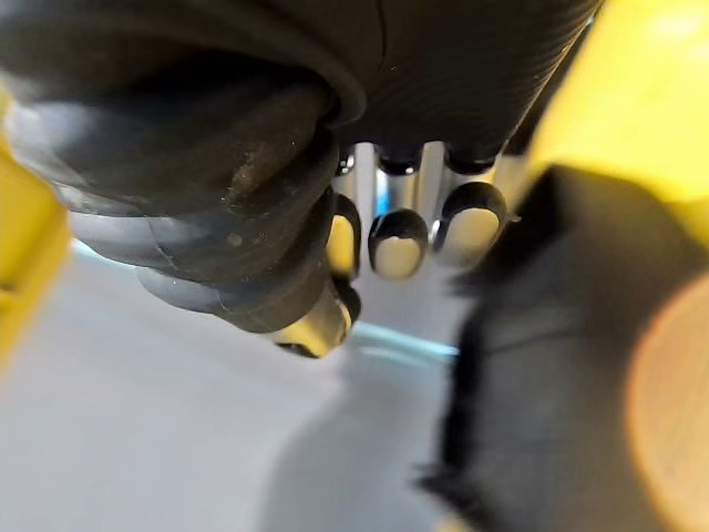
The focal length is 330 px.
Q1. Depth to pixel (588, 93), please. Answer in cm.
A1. 14.7

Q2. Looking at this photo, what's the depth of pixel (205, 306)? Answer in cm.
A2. 8.5

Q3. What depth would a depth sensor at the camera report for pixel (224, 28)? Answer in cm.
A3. 4.5

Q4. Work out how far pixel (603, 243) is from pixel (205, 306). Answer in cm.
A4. 16.6

